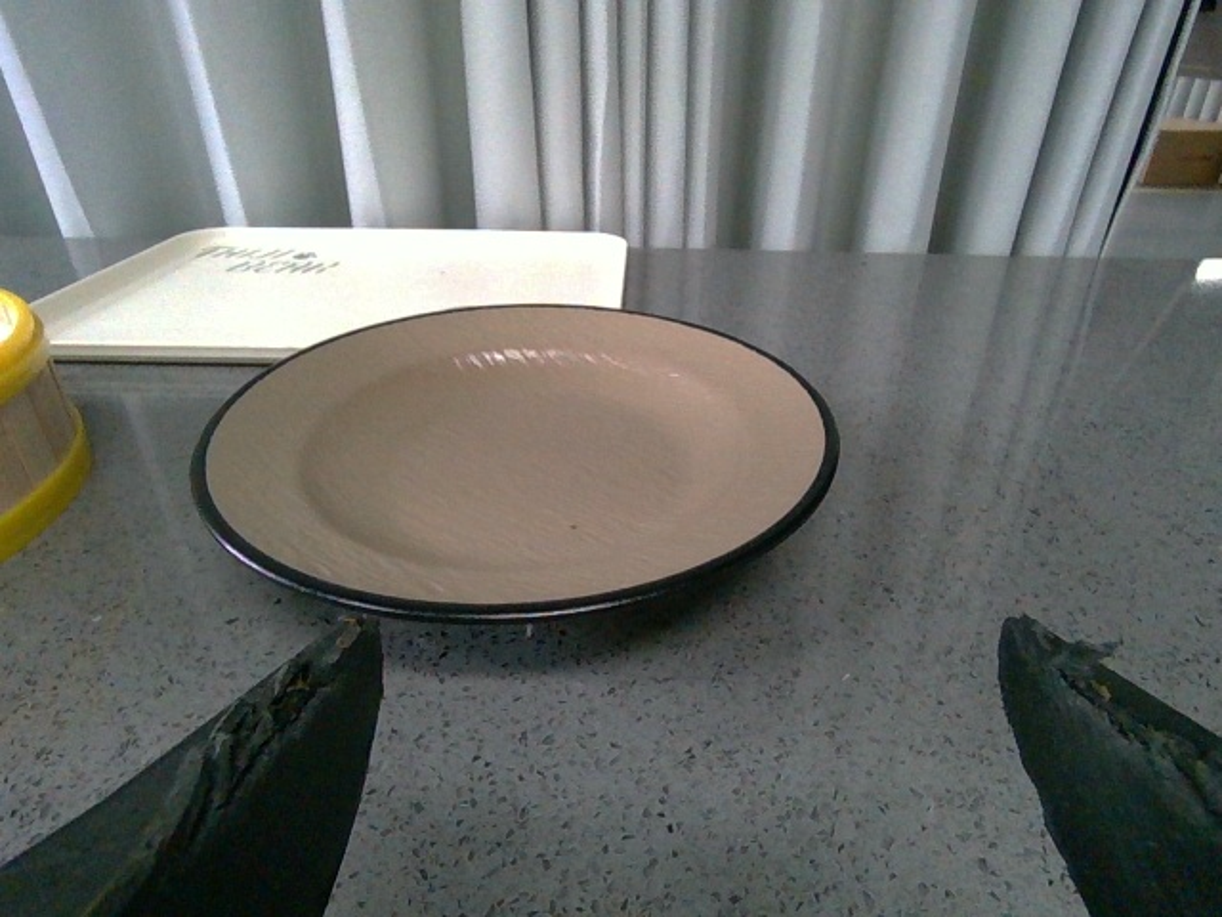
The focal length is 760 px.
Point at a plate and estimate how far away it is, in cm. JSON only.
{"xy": [503, 463], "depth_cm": 31.3}
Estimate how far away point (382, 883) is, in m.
0.176
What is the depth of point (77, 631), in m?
0.250
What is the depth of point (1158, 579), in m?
0.277
